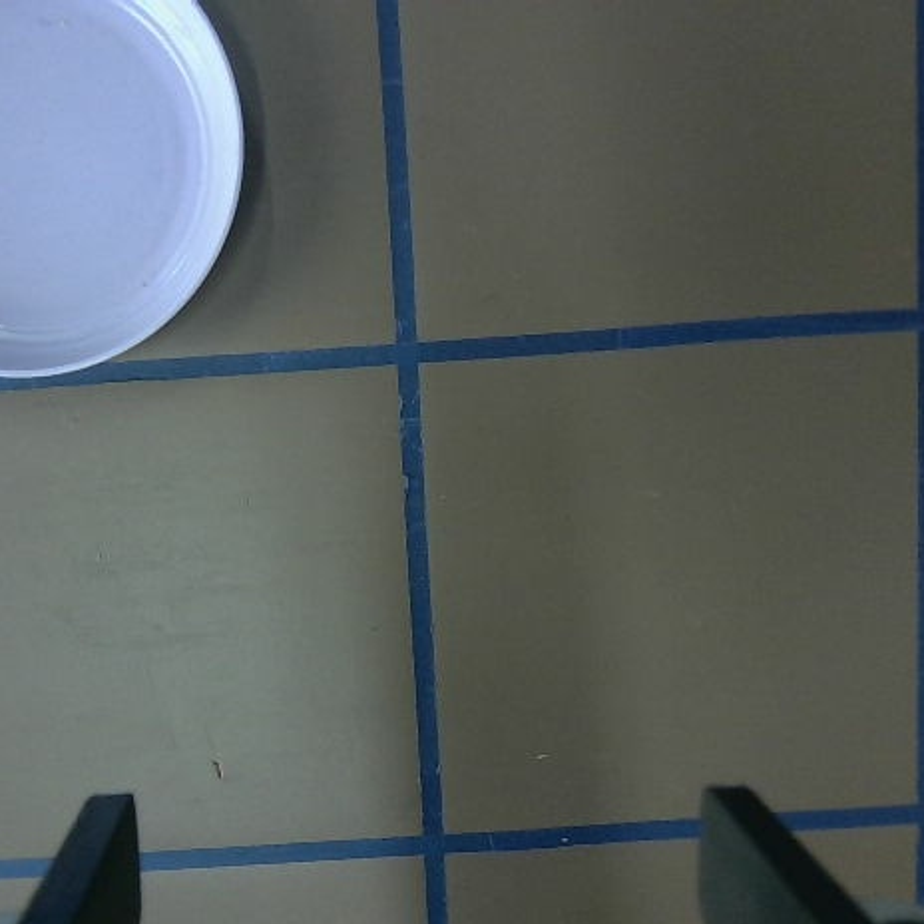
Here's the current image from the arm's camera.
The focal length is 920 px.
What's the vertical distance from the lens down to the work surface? 43.3 cm
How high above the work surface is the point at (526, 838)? 0.0 cm
